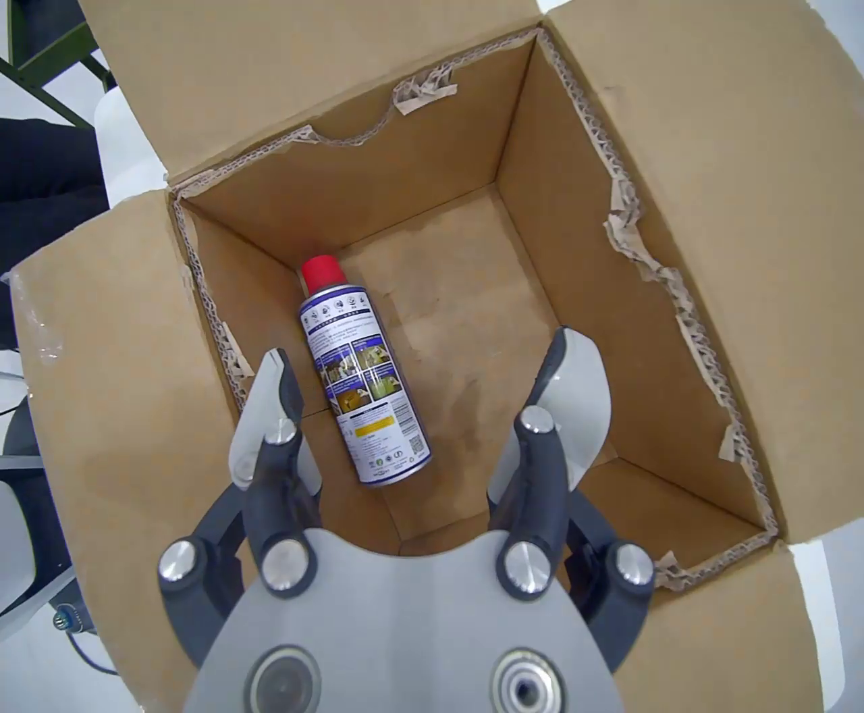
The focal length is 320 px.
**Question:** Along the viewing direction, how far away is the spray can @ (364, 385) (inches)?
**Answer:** 9.7 in

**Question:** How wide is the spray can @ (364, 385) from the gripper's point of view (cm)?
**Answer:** 6.0 cm

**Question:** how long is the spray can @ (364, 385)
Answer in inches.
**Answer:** 7.6 in

